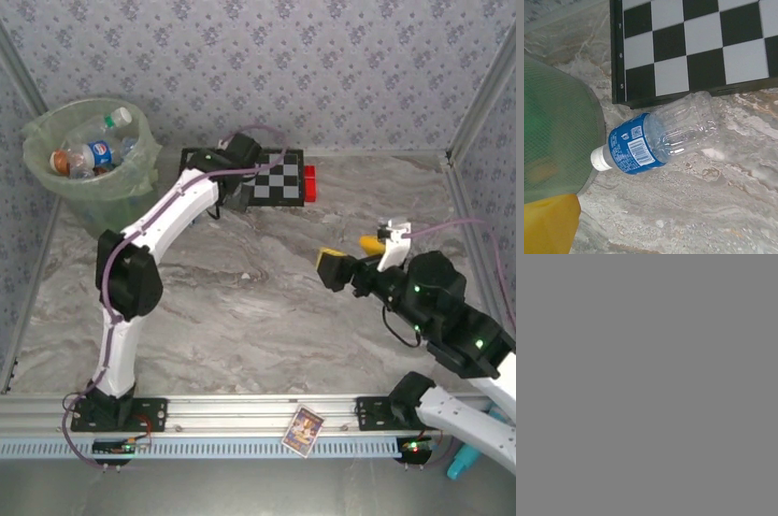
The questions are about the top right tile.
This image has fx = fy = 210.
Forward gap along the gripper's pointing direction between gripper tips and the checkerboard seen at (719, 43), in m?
Estimated 0.164 meters.
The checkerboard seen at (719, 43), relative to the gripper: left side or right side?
Right for the checkerboard seen at (719, 43).
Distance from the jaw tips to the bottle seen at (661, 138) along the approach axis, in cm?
I'd say 11.5 centimeters.
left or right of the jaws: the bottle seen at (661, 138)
The bottle seen at (661, 138)? left.
